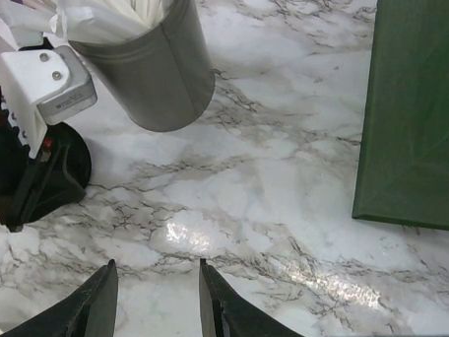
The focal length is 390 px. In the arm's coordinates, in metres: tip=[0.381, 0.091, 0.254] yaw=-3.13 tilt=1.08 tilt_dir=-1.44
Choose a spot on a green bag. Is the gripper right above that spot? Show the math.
Green bag: pixel (422, 146)
Going straight down, the gripper lands at: (223, 289)
Error right in the picture ≈ 0.121 m
Error up in the picture ≈ 0.063 m
Picture right, in the arm's axes = (cos(yaw), sin(yaw)) = (cos(-3.13), sin(-3.13)) = (-1.000, -0.012)
Picture up, in the arm's axes = (-sin(yaw), cos(yaw)) = (0.012, -1.000)
Move = error right × picture right + error up × picture up = 0.121 × (-1.000, -0.012) + 0.063 × (0.012, -1.000) = (-0.120, -0.064) m
New position = tip + move = (0.381, 0.091) + (-0.120, -0.064) = (0.261, 0.027) m
Length of the move = √((-0.120)² + (-0.064)²) = 0.136 m
Lined up (within 0.02 m)? 0.136 ≥ 0.02, so no
